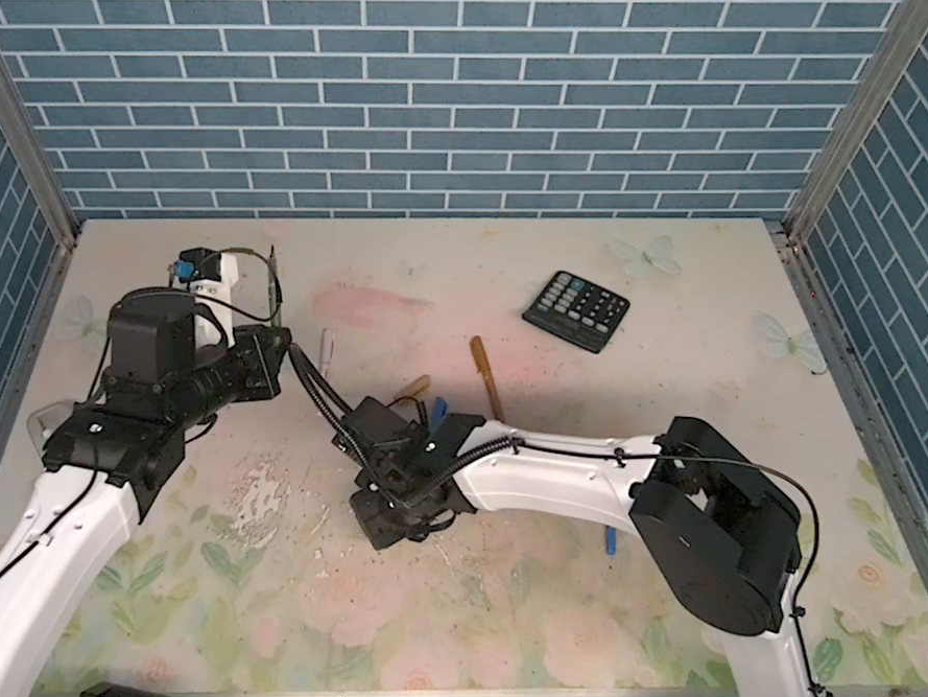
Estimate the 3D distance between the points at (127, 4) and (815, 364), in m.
1.047
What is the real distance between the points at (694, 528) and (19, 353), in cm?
99.0
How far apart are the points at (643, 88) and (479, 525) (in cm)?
63.4
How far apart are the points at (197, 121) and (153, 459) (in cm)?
68.0
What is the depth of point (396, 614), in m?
0.853
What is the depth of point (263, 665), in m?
0.823
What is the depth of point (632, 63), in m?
1.050
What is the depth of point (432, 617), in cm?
85.3
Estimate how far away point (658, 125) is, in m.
1.121
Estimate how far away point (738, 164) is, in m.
1.190
